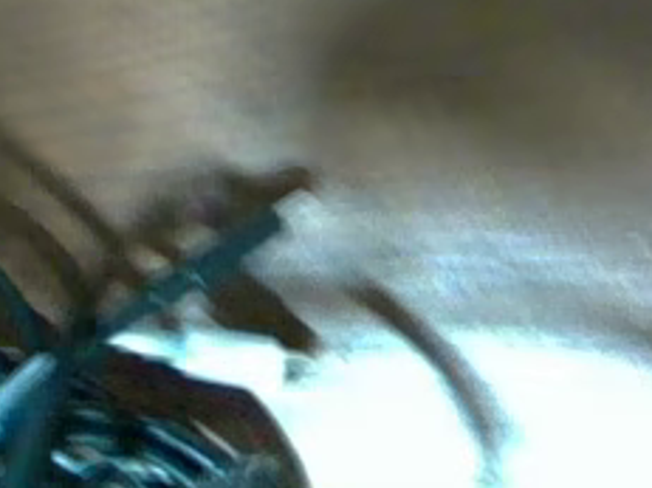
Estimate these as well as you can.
Input: What's the depth to pixel <611, 362> in m? Tell me briefly.
Output: About 0.156 m.
Input: How far back from the lens is pixel <108, 148> in m? Answer in a sentence.
Output: It's 0.168 m away.
Input: depth of pixel <286, 218>
Give it in m. Tell me briefly.
Output: Close to 0.163 m.
Input: distance camera pixel <529, 32>
Give it in m. Answer in a sentence.
Output: The camera is 0.150 m from pixel <529, 32>.
